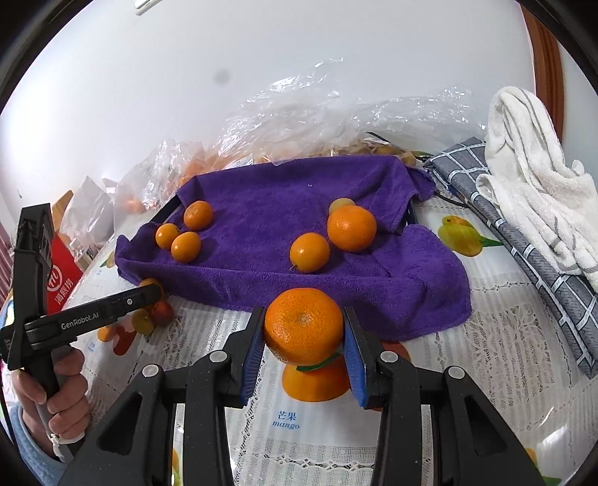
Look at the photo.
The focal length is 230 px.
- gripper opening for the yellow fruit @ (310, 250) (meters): 0.033
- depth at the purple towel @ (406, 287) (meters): 0.127
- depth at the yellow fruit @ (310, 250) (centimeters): 17.8
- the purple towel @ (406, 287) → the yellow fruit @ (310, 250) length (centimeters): 7.9
